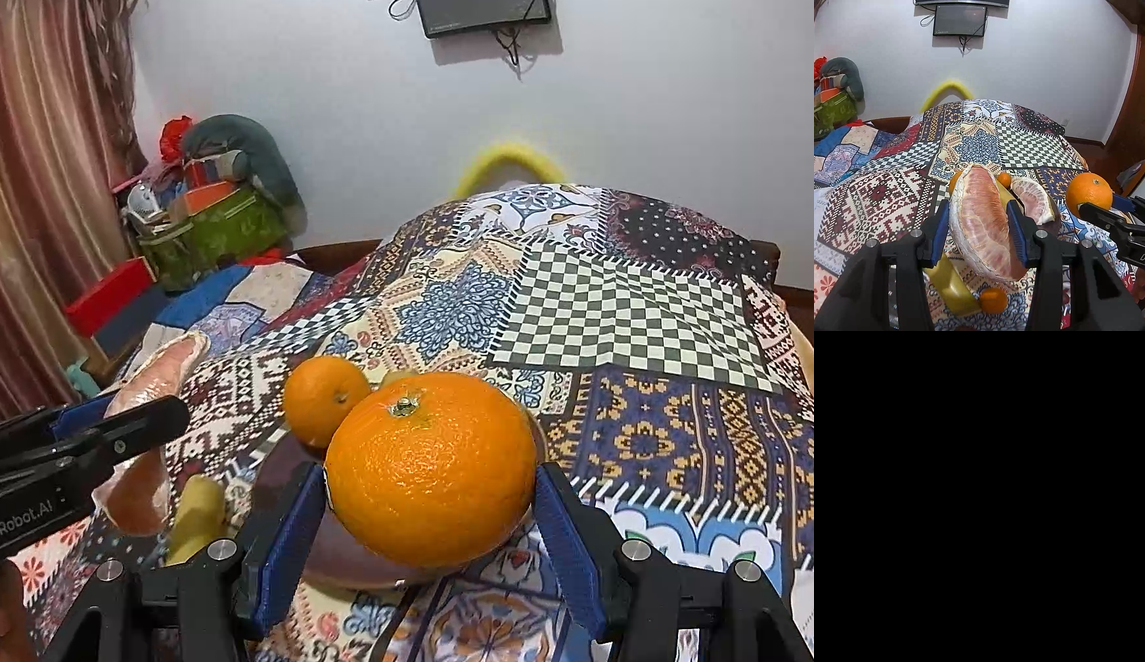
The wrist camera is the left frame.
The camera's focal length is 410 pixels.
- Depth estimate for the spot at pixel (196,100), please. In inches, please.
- about 58.8 in
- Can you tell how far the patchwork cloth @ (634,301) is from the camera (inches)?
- about 13.6 in
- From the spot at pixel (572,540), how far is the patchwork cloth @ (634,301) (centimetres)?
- about 33.5 cm
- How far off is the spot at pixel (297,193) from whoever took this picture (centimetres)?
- about 161.3 cm
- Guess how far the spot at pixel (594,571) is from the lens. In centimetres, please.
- about 6.3 cm
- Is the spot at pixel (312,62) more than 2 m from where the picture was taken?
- no
